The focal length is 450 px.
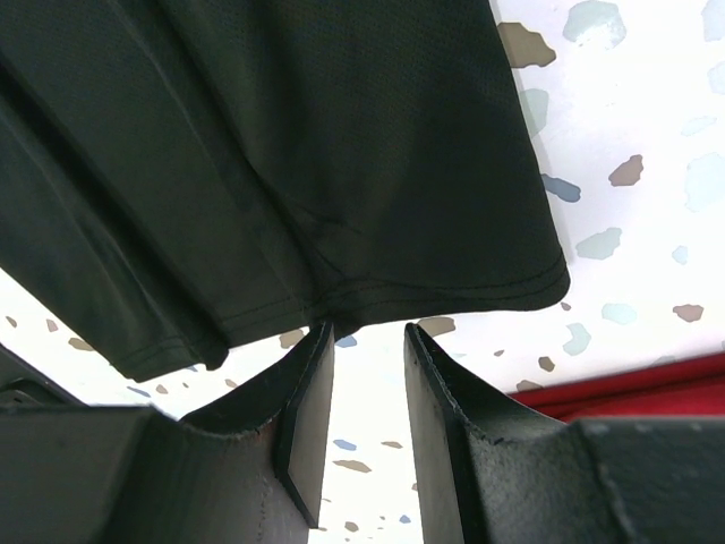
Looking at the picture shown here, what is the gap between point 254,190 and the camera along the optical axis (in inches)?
6.17

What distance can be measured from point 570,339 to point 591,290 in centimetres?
2.8

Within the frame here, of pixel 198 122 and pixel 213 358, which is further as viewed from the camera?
pixel 213 358

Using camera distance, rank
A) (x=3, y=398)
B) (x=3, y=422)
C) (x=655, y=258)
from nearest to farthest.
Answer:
1. (x=3, y=422)
2. (x=655, y=258)
3. (x=3, y=398)

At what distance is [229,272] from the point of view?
0.196 m

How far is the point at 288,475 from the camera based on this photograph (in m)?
0.071

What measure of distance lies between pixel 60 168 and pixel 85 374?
17.1cm

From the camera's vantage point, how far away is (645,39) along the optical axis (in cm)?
11.4

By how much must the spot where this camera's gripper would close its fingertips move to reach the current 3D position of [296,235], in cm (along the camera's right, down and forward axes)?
(-2.8, -3.5, 2.2)

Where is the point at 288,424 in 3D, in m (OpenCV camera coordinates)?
(-0.014, 0.024, 0.072)

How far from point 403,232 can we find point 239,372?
141 millimetres

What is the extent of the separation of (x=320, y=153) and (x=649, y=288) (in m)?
0.128

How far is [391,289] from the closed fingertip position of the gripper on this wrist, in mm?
32

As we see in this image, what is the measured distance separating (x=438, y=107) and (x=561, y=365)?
128 mm

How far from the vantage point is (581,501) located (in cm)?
3.2

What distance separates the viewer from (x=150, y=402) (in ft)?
0.967

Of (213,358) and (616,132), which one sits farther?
(213,358)

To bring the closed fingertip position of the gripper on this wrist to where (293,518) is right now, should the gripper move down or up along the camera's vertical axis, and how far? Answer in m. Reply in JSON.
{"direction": "down", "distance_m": 0.024}

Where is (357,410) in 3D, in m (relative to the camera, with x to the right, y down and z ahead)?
(-0.008, 0.074, 0.252)

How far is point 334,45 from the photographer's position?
0.421 ft

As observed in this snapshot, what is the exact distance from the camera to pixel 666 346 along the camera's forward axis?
0.584 feet

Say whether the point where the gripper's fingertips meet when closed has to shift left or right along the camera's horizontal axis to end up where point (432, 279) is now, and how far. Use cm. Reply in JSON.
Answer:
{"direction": "right", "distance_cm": 2.4}

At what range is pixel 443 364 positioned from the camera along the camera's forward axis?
0.341 feet

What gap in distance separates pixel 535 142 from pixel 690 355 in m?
0.115

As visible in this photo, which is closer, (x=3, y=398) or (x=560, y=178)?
(x=560, y=178)

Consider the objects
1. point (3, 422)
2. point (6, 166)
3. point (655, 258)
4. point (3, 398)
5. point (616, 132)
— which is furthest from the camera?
point (3, 398)

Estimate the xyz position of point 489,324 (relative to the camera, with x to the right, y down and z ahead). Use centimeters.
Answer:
(5.0, 1.9, 19.0)
